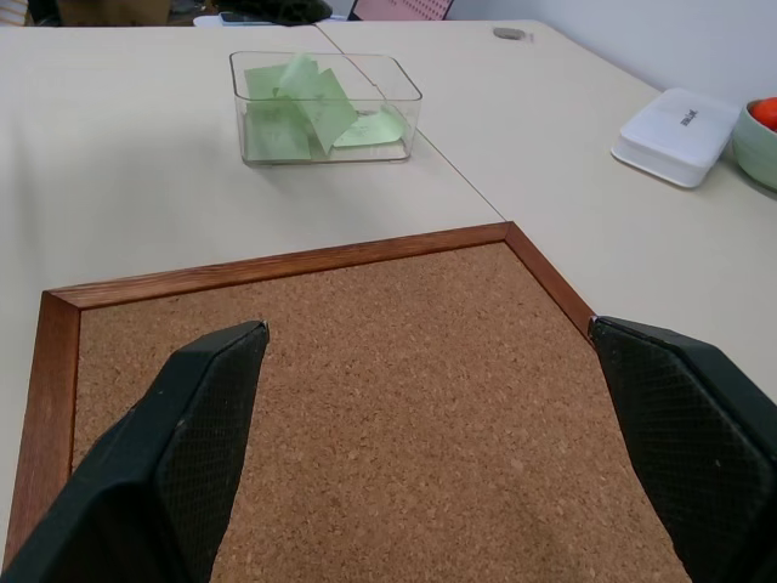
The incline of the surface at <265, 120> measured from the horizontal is 80 degrees.
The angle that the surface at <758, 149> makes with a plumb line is 6 degrees.
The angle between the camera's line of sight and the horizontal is 45 degrees.
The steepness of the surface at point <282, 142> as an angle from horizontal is 13 degrees.
